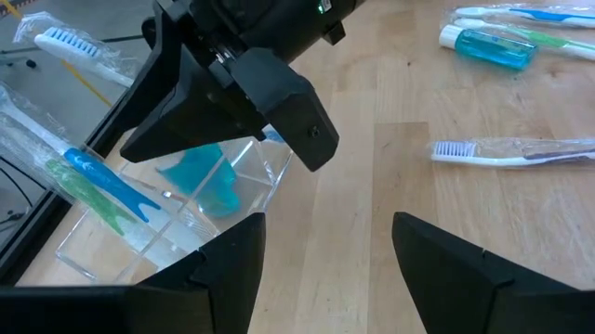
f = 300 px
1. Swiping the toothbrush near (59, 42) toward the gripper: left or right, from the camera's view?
Right
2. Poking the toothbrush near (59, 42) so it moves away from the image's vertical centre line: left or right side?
Right
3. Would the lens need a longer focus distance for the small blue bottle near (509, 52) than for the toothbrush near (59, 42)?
Yes
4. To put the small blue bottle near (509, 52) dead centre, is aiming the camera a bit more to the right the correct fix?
Yes
